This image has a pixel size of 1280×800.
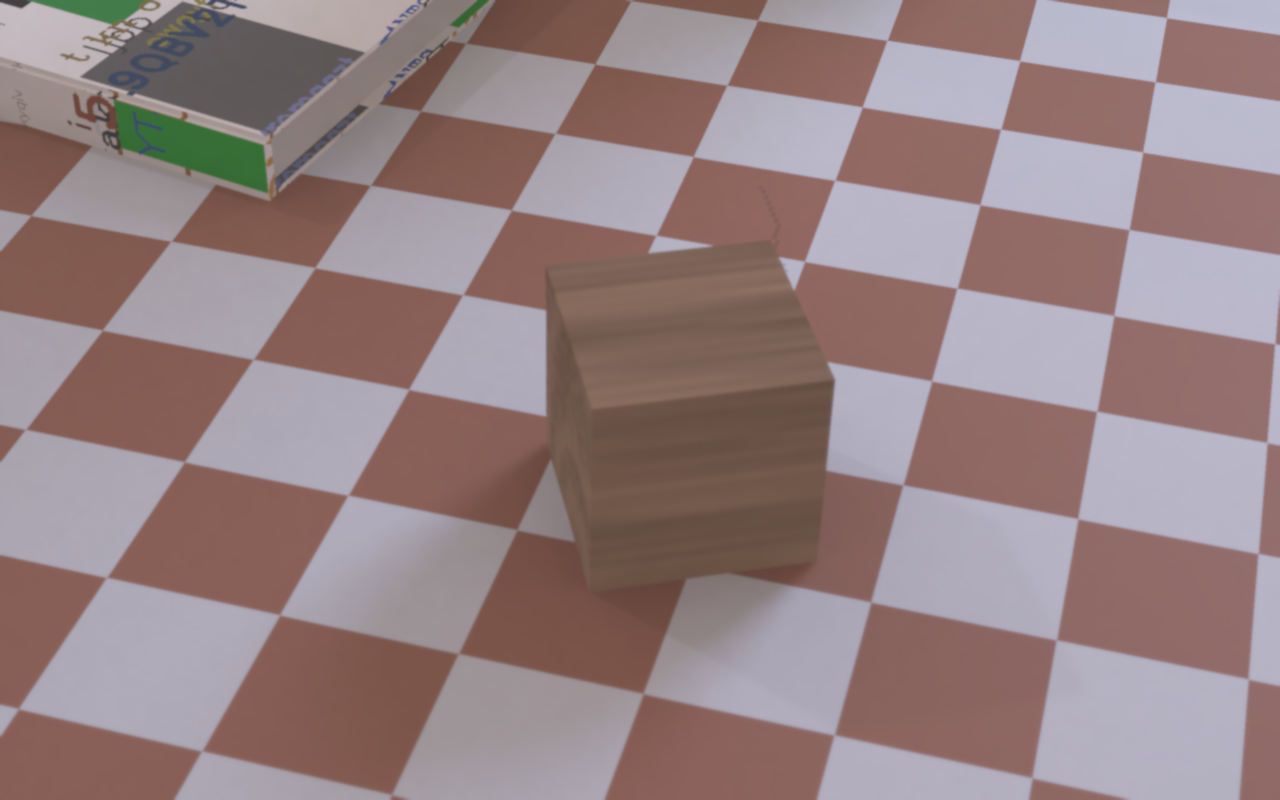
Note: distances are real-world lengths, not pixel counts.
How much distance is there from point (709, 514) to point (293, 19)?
144 millimetres

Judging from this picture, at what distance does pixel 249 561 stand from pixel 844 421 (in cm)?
8.8

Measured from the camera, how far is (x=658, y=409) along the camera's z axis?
0.27m

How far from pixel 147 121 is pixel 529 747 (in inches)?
5.70

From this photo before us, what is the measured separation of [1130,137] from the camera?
382 millimetres

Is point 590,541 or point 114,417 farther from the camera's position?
point 114,417

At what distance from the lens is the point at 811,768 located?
0.879ft

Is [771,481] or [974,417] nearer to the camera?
[771,481]

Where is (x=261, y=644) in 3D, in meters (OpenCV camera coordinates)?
(-0.048, 0.031, 0.282)

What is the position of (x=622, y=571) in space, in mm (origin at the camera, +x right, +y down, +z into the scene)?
(-2, 23, 290)

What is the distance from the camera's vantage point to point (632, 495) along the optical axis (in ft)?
0.92

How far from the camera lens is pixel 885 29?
409 mm

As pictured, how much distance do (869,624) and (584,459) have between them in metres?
0.04

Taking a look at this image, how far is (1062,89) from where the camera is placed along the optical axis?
39.4 cm

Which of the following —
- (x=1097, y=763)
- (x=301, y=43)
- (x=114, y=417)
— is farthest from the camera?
(x=301, y=43)

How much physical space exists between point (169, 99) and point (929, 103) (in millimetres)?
131

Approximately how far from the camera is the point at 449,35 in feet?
1.32

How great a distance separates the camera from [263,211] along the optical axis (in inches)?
14.09

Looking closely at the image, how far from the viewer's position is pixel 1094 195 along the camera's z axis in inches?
14.46

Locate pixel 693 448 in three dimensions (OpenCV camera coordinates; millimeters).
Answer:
(7, 6, 279)

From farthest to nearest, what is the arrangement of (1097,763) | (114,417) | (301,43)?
(301,43) > (114,417) > (1097,763)
